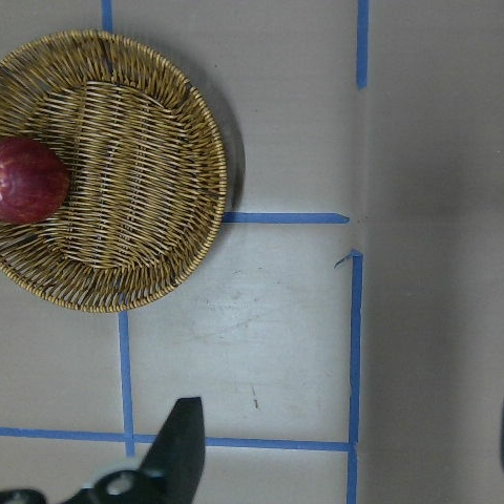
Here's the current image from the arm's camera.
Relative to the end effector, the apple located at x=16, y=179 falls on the left.
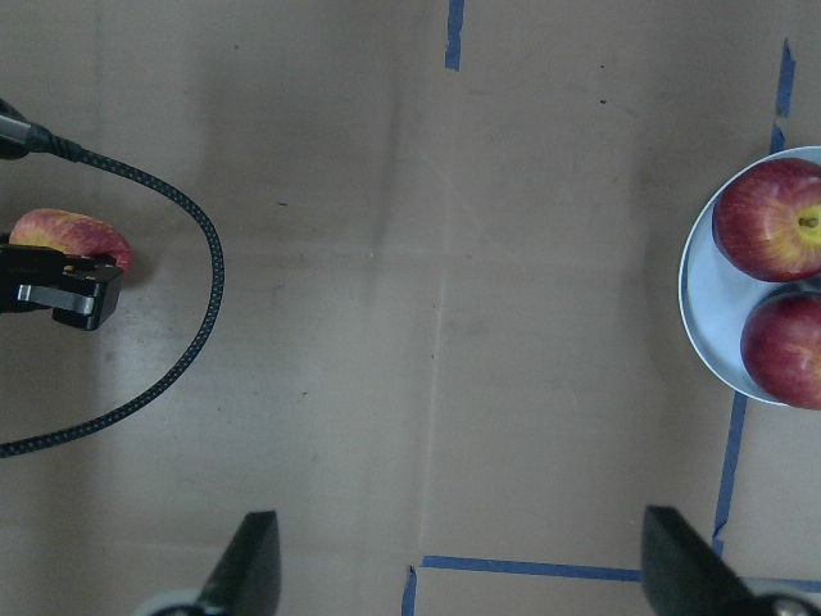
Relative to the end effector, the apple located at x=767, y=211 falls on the right.
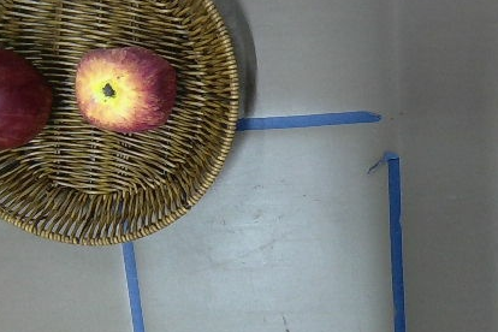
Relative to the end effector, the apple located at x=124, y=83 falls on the left.
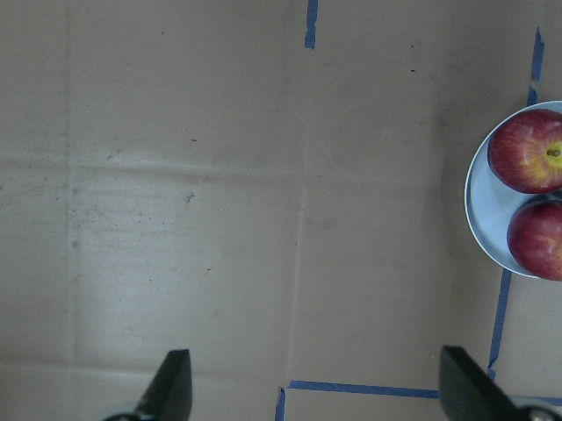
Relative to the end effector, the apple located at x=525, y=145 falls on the right.
